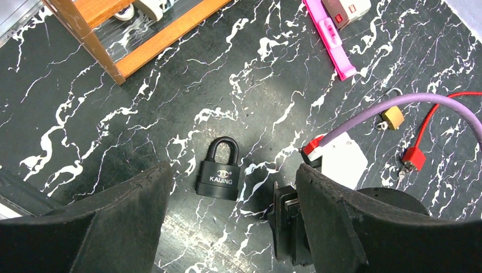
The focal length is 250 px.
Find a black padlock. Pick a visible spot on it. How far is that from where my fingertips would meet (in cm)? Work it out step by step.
Where the fingertips would meet: pixel (232, 168), depth ≈ 14.9 cm
Black padlock: pixel (216, 185), depth ≈ 33.3 cm
Forward = object depth − fingertip depth = 33.3 − 14.9 = 18.4 cm
Right of the fingertips ≈ -2.4 cm
Down from the fingertips ≈ 4.5 cm
Total distance = √(forward² + right² + down²) = √(18.4² + (-2.4)² + 4.5²) = 19.1 cm
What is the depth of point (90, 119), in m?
0.323
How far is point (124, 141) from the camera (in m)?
0.332
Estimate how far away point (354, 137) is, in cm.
42.3
